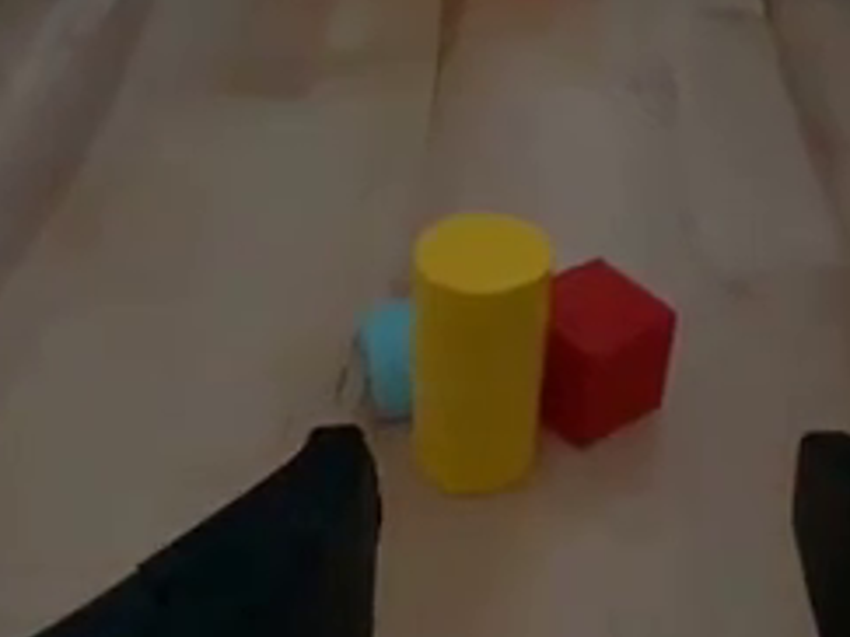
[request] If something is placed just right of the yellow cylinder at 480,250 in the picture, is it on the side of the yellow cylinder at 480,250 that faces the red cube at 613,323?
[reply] Yes
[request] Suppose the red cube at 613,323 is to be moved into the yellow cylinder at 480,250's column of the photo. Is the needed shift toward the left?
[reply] Yes
